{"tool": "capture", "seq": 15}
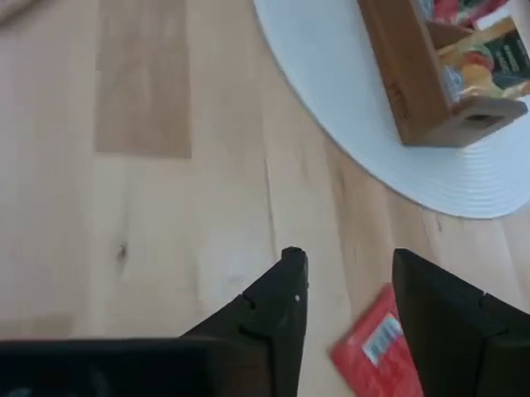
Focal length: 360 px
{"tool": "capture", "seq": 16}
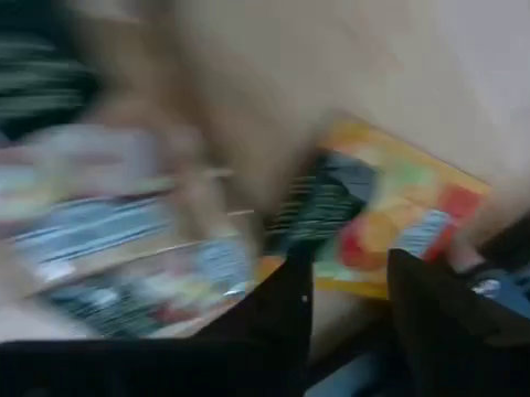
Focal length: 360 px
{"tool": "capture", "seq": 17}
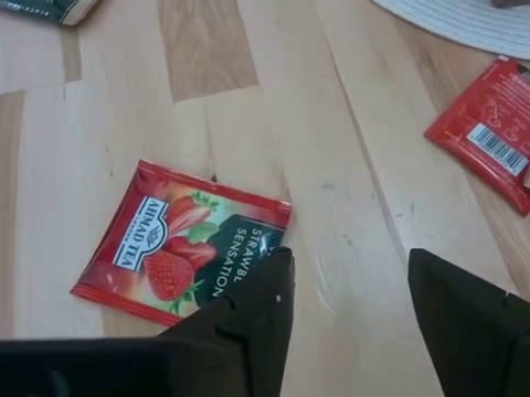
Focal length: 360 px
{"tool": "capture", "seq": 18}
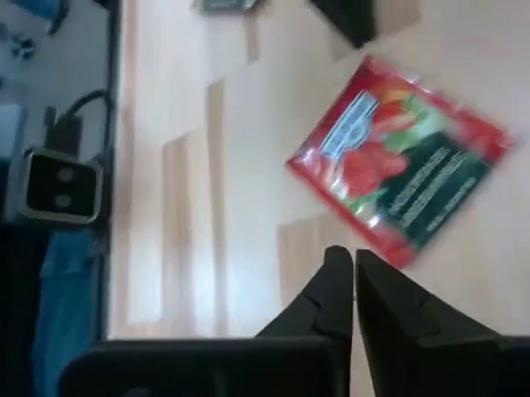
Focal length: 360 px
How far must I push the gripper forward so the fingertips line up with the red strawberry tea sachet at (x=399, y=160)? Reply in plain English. Approximately 50 mm.
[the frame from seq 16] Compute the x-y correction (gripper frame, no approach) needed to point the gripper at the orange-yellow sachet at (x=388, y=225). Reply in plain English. About 15 mm to the right and 1 mm up.
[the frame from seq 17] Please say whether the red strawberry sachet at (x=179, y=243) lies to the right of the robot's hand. No
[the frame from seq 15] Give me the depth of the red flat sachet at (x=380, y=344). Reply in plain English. Estimated at 213 mm.
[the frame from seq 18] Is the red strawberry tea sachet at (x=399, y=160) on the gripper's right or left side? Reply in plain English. For the red strawberry tea sachet at (x=399, y=160), it's right.
